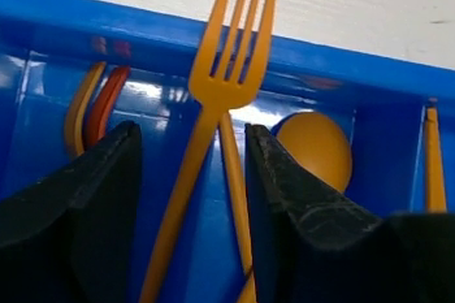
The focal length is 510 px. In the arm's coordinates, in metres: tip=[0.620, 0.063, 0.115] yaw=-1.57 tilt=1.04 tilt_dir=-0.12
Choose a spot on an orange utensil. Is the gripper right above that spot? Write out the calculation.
Orange utensil: at (224, 91)
Going straight down, the gripper lands at: (160, 140)
Error right in the picture ≈ 0.012 m
Error up in the picture ≈ 0.014 m
Picture right, in the arm's axes = (cos(yaw), sin(yaw)) = (cos(-1.57), sin(-1.57)) = (0.001, -1.000)
Picture up, in the arm's axes = (-sin(yaw), cos(yaw)) = (1.000, 0.001)
Move = error right × picture right + error up × picture up = 0.012 × (0.001, -1.000) + 0.014 × (1.000, 0.001) = (0.014, -0.012) m
New position = tip + move = (0.620, 0.063) + (0.014, -0.012) = (0.634, 0.051) m
Distance to move = √(0.014² + (-0.012)²) = 0.018 m
Lined up (within 0.02 m)? 0.018 < 0.02, so yes
